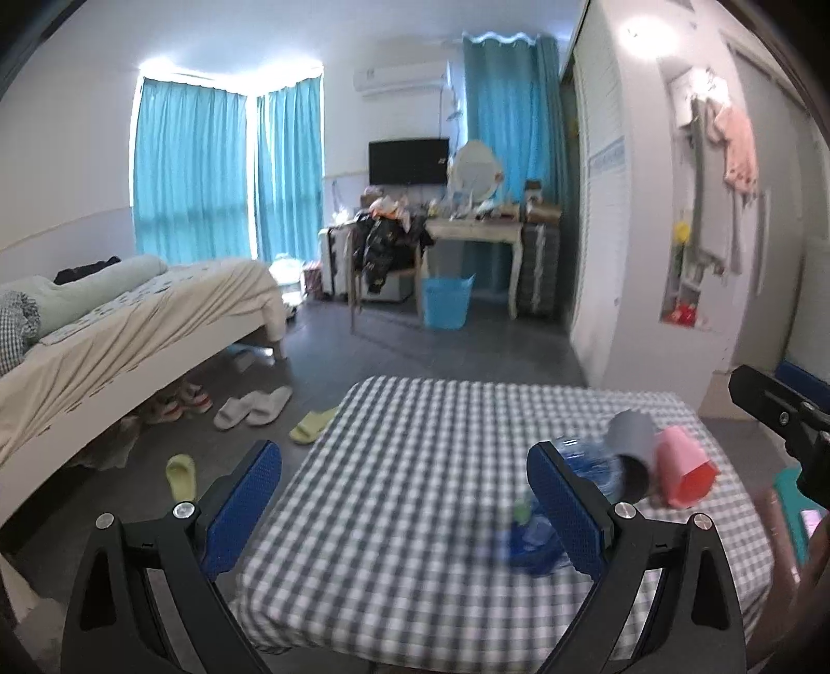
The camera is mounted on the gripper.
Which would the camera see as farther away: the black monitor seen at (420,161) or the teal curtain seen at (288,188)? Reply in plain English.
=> Of the black monitor seen at (420,161) and the teal curtain seen at (288,188), the one sitting further away is the teal curtain.
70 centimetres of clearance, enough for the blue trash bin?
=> yes
